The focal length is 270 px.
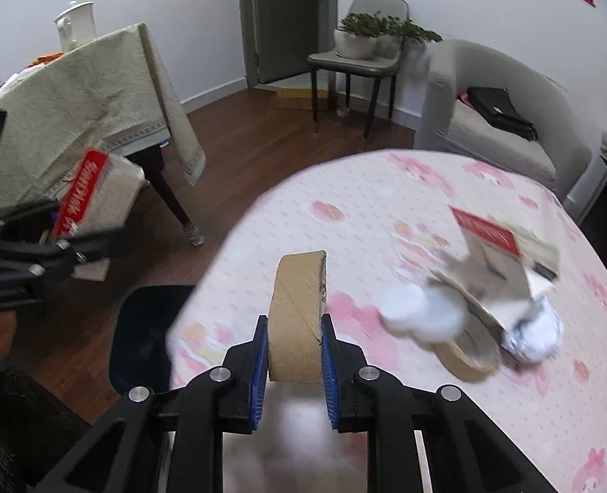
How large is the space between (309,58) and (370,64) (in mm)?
304

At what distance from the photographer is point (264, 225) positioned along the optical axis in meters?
0.220

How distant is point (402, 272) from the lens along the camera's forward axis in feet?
0.625

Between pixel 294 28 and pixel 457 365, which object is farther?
pixel 294 28

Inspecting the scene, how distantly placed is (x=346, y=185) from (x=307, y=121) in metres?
1.448

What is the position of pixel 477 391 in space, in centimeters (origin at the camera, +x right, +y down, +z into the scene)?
(11.2, 9.2, 13.0)

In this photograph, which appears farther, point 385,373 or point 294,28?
point 294,28

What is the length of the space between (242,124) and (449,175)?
1.513m

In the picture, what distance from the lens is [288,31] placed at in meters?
1.920

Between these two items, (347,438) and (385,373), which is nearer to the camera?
(385,373)

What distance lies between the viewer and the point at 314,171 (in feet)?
0.886

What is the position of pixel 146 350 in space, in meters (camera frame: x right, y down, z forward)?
(-0.335, 0.223, 0.481)

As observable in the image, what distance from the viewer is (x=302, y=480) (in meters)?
0.104

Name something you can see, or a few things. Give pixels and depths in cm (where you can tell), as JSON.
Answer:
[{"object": "bin", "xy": [143, 338], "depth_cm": 48.1}, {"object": "tape ring", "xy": [467, 352]}, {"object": "beige cloth", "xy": [86, 103], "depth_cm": 34.9}, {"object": "pink table", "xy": [338, 227], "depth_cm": 21.9}, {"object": "brown cardboard tape roll", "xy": [299, 307], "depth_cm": 11.7}, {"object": "foil ball", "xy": [533, 338]}]

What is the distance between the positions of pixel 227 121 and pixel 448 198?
1639mm

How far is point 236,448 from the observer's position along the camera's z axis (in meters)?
0.115

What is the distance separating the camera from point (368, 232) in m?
0.216

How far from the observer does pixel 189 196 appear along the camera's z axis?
1068 millimetres
